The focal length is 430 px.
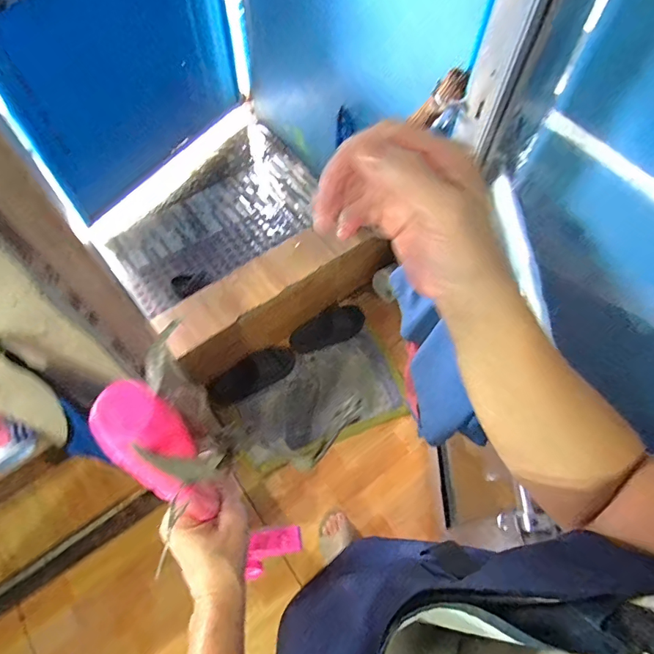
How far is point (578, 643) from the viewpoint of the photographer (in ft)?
0.697

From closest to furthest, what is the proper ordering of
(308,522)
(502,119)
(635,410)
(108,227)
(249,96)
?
1. (502,119)
2. (635,410)
3. (308,522)
4. (108,227)
5. (249,96)

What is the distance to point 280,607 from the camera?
3.790ft

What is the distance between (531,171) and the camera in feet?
7.354

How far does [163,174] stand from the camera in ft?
6.877

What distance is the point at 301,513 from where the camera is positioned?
1272 mm

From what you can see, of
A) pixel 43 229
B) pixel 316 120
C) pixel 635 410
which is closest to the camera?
pixel 43 229

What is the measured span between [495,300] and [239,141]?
2.152 m

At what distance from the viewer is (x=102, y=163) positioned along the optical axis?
177.8cm

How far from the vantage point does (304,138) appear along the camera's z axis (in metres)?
1.807

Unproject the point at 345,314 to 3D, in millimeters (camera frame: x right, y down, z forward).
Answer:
(67, -44, 1564)

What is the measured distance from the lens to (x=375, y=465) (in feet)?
4.509

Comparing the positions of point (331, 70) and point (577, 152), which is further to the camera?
point (577, 152)

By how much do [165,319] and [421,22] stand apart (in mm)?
1020

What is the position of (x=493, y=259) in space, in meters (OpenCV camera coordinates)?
(0.096, -0.039, 0.250)

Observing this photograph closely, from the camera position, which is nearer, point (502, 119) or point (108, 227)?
point (502, 119)

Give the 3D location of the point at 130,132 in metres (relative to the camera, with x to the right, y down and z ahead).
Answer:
(-0.825, -0.816, 1.821)

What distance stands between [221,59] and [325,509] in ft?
6.185

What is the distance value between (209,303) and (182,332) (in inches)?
4.90

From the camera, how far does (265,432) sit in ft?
4.314

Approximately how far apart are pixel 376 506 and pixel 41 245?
1.145 meters

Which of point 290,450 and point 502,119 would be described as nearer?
point 502,119

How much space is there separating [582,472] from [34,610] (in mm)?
1456
